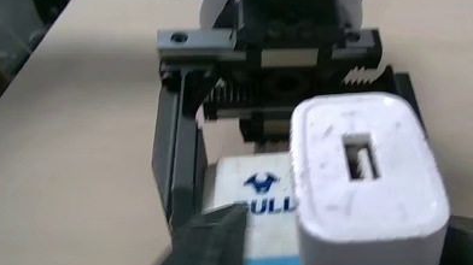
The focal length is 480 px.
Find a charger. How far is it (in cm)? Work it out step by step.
Location: (371, 239)
Endpoints: (300, 247), (444, 236)
Apparent size = √((444 − 300)² + (247 − 236)²) = 144 px
Real size ≈ 2.2 cm
Distance from the camera = focal length × real size ÷ apparent size = 480 × 2.2 ÷ 144 = 7.3 cm
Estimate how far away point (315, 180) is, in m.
0.076
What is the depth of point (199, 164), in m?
0.136
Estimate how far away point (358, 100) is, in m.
0.094
